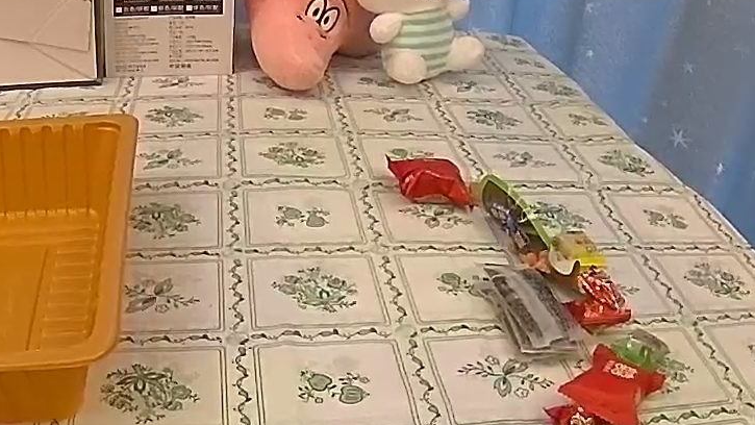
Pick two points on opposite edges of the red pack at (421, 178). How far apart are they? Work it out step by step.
Physical size: about 5.5 cm
Edge pixels: (393, 175), (466, 184)
Size in pixels = sqrt((466 - 393)^2 + (184 - 175)^2) = 74 px
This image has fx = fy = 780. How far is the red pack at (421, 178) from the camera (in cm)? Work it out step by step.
Distance from the camera = focal length * physical size / size in pixels = 780 * 5.5 / 74 = 58.0 cm
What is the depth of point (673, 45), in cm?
100.1
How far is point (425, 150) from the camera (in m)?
0.652
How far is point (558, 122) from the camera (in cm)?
73.5
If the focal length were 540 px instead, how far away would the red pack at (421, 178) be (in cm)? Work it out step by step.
Distance from the camera = focal length * physical size / size in pixels = 540 * 5.5 / 74 = 40.1 cm
